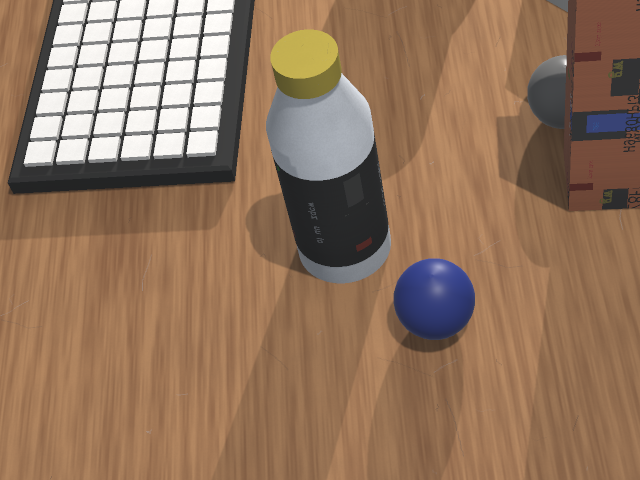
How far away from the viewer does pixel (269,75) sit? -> Estimated at 727 millimetres.
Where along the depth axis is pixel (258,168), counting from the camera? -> Approximately 685 millimetres.
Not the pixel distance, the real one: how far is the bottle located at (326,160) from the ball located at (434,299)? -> They're about 85 millimetres apart.
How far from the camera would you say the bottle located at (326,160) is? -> 551 millimetres.
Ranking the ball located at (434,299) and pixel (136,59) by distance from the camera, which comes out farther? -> Pixel (136,59), I'd say.
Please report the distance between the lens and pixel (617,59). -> 545 millimetres.
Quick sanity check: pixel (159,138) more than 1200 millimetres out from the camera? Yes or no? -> no
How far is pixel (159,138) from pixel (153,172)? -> About 22 millimetres, straight-line.
